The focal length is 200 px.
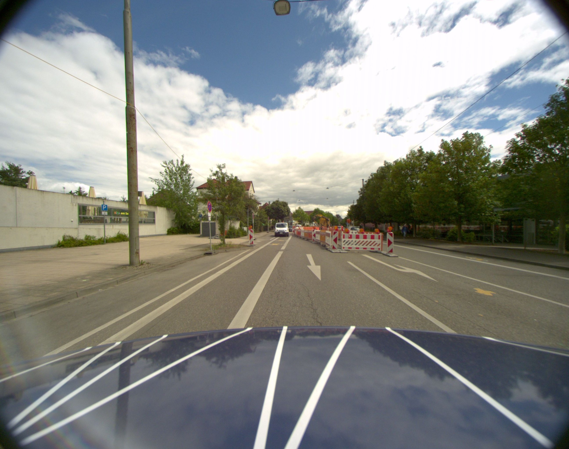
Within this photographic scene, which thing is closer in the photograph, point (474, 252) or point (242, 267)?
point (242, 267)

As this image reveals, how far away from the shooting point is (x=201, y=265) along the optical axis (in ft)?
28.5

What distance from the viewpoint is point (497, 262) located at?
9.40m

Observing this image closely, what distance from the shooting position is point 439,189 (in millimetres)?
15719

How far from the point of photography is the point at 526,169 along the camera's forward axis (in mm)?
10365

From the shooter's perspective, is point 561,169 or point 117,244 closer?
point 561,169

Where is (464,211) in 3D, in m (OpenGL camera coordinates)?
(13.74, 1.18, -15.38)

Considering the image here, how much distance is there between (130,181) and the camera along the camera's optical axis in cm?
702

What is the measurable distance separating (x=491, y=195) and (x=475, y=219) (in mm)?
2198

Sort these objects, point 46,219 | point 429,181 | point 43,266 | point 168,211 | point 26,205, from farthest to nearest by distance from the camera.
point 168,211 > point 429,181 > point 46,219 > point 26,205 > point 43,266

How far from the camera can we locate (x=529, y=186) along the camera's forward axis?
10.5 metres

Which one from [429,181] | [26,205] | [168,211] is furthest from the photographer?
[168,211]

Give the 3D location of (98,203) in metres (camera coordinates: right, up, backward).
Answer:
(-14.57, 1.83, -15.54)

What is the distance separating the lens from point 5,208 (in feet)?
34.3

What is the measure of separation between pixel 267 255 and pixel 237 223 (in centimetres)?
1547

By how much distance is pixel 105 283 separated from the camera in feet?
18.6

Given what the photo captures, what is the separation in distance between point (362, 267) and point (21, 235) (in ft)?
53.5

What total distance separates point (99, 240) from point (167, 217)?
37.2ft

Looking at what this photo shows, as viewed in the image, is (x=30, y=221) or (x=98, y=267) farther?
(x=30, y=221)

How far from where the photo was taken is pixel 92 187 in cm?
1843

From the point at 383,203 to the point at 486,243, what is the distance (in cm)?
1023

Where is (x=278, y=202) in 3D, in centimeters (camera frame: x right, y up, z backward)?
(-157, 561, -4641)

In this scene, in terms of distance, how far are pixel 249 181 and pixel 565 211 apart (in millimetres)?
47630
